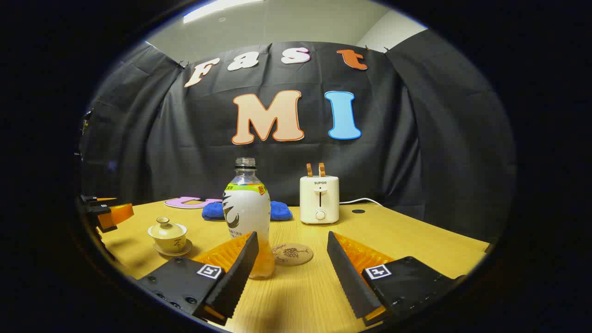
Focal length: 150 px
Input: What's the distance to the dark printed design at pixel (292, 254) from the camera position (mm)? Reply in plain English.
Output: The distance between the lens and the dark printed design at pixel (292, 254) is 270 mm.
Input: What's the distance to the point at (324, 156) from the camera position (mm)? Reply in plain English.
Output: The distance between the lens and the point at (324, 156) is 741 mm.
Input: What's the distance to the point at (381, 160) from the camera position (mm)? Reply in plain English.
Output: The distance between the lens and the point at (381, 160) is 700 mm.
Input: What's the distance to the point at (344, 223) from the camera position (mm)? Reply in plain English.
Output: The distance between the lens and the point at (344, 223) is 460 mm.
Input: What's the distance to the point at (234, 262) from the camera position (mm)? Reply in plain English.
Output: The distance between the lens and the point at (234, 262) is 83 mm.
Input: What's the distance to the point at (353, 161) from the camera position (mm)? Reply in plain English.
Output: The distance between the lens and the point at (353, 161) is 715 mm.
